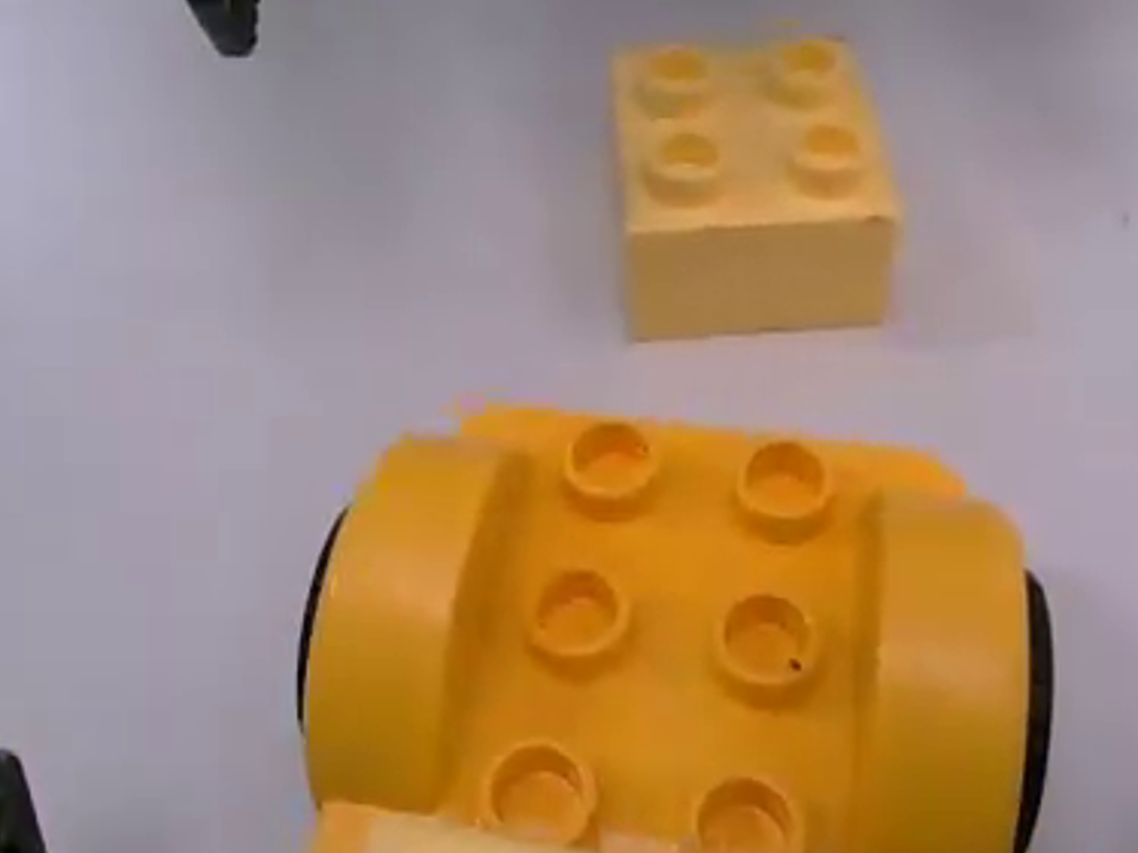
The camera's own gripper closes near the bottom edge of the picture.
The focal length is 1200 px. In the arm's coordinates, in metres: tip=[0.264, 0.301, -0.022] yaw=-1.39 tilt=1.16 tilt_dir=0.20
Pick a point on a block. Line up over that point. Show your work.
Block: at (760, 198)
Where the gripper would land: (619, 817)
Gap right in the image ≈ 0.017 m
Gap up in the image ≈ 0.072 m
Image right, in the arm's axes = (cos(yaw), sin(yaw)) = (cos(-1.39), sin(-1.39)) = (0.180, -0.984)
Image up, in the arm's axes = (-sin(yaw), cos(yaw)) = (0.984, 0.180)
Move = gap right · image right + gap up · image up = 0.017 · (0.180, -0.984) + 0.072 · (0.984, 0.180) = (0.074, -0.004) m
New position = tip + move = (0.264, 0.301) + (0.074, -0.004) = (0.338, 0.297) m
Length of the move = √(0.074² + (-0.004)²) = 0.074 m
Lined up already (within 0.02 m)? 0.074 ≥ 0.02, so no
